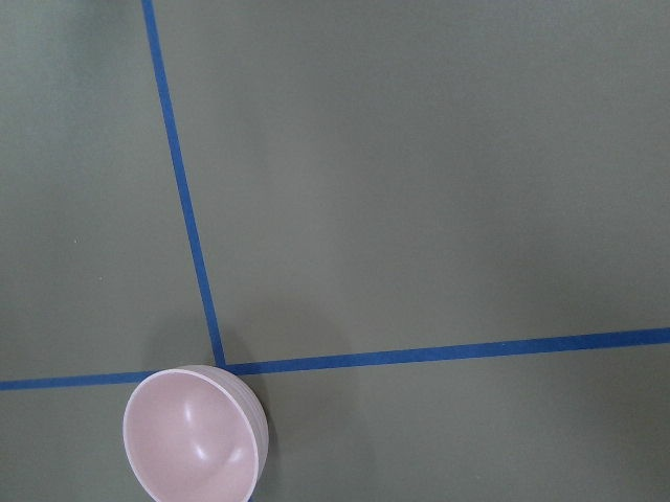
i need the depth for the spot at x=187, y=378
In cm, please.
39.2 cm.
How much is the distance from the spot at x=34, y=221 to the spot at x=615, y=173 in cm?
49.7 cm.
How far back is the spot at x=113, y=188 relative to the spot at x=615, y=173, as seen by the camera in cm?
13.1 cm.
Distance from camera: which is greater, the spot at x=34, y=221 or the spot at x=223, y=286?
The spot at x=34, y=221.
